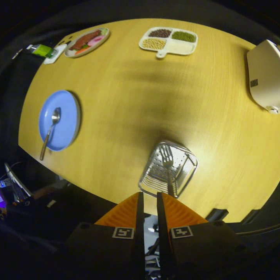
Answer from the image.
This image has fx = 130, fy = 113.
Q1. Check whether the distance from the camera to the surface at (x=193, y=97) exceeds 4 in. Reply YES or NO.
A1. YES

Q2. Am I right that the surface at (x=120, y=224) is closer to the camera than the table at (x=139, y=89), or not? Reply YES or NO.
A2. YES

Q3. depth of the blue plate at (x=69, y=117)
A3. 13.2 in

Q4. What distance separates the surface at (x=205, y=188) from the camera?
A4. 10.2 in

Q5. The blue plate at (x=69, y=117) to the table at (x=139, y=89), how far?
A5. 8.7 in

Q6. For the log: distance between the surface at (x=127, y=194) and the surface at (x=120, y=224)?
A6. 10.2 in

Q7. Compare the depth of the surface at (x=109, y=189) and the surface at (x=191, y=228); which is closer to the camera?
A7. the surface at (x=191, y=228)

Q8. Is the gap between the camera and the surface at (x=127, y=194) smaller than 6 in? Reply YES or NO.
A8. NO

